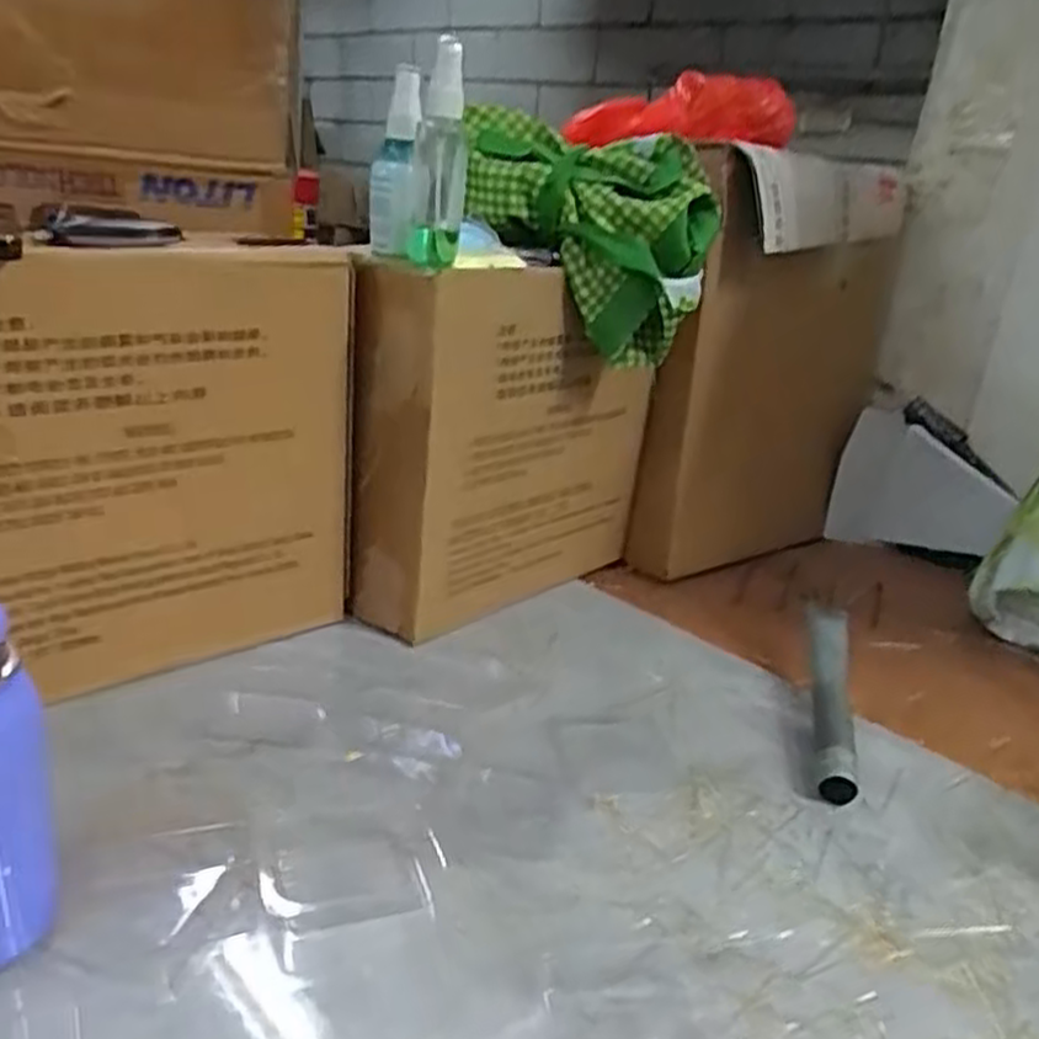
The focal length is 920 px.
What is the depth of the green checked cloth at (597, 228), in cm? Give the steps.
Edges: (624, 140), (624, 366)
Actual size ≈ 16.9 cm
Size in pixels = 366 − 140 = 226 px
Depth = focal length × actual size / size in pixels = 920 × 16.9 / 226 = 68.8 cm
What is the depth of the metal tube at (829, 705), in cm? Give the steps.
Edges: (827, 607), (837, 806)
Actual size ≈ 13.3 cm
Size in pixels = √((837 − 827)² + (806 − 607)²) = 199 px
Depth = focal length × actual size / size in pixels = 920 × 13.3 / 199 = 61.5 cm
